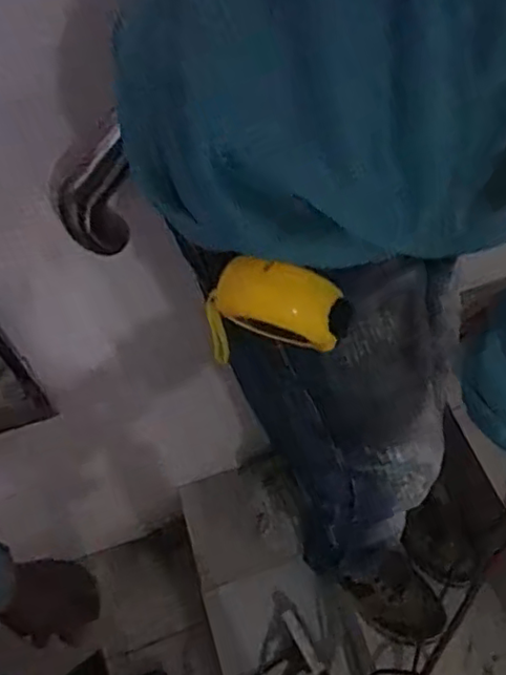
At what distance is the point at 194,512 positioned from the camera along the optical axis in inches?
55.17

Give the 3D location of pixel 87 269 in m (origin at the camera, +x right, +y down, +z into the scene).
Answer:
(-0.208, -0.090, 0.901)

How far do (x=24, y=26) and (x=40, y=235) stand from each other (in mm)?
320

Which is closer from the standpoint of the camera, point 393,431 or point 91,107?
point 393,431

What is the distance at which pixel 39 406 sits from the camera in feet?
3.400

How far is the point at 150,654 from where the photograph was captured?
54.50 inches

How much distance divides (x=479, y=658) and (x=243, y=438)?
56.9 centimetres

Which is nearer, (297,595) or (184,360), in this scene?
(184,360)

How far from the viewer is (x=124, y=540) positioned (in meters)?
1.509

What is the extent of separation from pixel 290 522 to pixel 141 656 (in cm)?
40.6

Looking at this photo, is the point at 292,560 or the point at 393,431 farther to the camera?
the point at 292,560

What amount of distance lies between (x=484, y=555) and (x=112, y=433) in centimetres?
66.2

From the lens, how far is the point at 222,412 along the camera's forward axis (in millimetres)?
1202

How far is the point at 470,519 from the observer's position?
35.71 inches

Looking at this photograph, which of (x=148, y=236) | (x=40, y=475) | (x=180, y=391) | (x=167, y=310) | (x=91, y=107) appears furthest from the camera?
(x=40, y=475)

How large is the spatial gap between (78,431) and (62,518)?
0.320 metres

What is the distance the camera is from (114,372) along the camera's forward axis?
1.087m

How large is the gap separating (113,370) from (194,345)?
0.133m

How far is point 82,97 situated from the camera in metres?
0.637

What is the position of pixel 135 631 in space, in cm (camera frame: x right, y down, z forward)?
(-22.8, 60.6, 142.1)

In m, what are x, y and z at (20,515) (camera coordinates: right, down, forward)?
(-0.432, 0.343, 1.361)

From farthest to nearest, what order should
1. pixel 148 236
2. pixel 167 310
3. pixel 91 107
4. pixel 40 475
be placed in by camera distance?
pixel 40 475
pixel 167 310
pixel 148 236
pixel 91 107

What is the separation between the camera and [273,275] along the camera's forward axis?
1.201 ft
